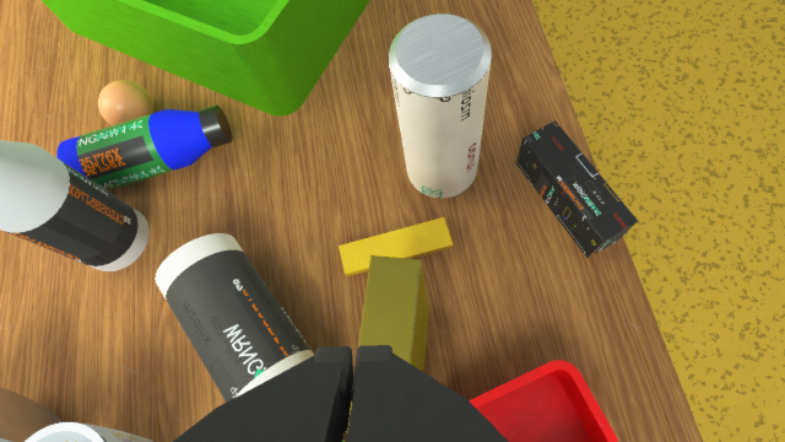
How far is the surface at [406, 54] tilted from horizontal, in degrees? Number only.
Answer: 0
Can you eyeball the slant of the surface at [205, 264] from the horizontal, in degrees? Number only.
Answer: 19
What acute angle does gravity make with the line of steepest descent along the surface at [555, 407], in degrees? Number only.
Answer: 90
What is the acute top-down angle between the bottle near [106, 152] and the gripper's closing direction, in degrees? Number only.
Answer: 15
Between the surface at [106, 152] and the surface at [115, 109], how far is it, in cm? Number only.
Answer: 4.5
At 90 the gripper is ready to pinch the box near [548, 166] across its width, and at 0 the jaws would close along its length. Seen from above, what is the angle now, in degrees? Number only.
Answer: 63
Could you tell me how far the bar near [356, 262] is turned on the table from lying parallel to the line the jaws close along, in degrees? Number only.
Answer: 13
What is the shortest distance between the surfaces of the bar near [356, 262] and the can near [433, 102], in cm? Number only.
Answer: 1.6
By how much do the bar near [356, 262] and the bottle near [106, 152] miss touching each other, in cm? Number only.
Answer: 12.1
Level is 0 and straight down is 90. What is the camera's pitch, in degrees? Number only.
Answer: 68
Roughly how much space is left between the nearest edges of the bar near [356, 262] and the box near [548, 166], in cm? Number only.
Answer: 6.9
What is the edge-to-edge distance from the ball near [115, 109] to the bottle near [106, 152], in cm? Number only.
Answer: 0.6
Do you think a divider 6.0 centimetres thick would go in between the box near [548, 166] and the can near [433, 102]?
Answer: Nope
